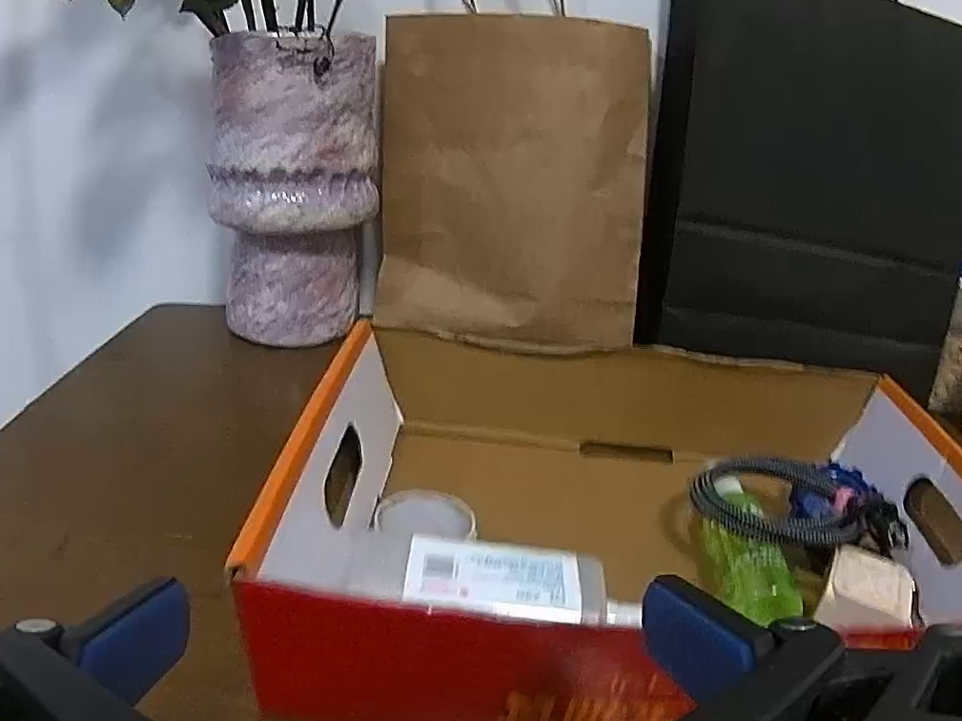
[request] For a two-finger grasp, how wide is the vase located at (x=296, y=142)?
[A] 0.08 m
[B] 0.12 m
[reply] B
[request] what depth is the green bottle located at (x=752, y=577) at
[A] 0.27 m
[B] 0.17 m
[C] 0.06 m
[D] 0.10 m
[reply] A
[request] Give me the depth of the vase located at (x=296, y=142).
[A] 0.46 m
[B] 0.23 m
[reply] A
